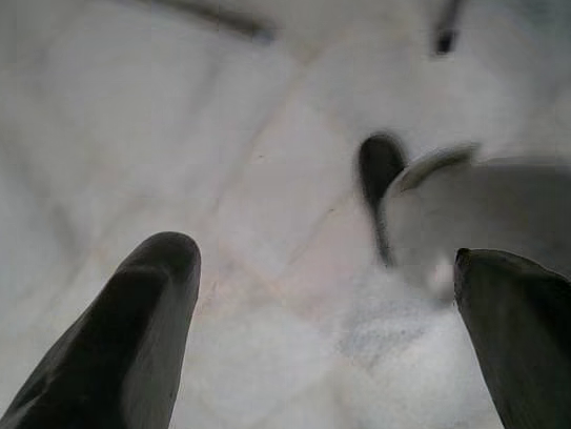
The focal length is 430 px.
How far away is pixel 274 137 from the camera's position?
2.029 ft

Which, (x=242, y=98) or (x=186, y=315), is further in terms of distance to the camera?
(x=242, y=98)

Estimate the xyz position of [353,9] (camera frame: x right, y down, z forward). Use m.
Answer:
(0.093, -0.276, 0.573)

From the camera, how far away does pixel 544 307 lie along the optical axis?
7.0cm

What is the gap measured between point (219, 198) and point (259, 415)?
0.37 metres

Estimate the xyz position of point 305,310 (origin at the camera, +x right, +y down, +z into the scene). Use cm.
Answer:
(3.1, 14.7, 65.3)

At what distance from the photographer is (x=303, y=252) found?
25.18 inches

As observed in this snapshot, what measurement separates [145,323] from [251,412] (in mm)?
714

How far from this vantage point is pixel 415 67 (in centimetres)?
57.7

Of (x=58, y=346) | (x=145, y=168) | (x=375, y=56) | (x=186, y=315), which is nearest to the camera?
(x=58, y=346)

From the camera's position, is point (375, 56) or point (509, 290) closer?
point (509, 290)

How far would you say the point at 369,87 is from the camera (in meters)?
0.59

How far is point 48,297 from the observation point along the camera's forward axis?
0.75 metres

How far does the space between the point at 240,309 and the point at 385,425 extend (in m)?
0.29

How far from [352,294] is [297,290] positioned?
0.08 metres

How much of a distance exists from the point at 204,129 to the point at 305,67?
171mm

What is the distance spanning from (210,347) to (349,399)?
0.24 m

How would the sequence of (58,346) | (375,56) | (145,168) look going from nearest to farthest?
(58,346) < (375,56) < (145,168)

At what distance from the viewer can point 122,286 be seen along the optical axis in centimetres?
7.1

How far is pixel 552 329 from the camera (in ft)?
0.22

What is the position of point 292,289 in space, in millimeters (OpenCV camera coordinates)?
(12, 115, 651)

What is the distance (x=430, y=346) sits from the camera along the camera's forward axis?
640 millimetres
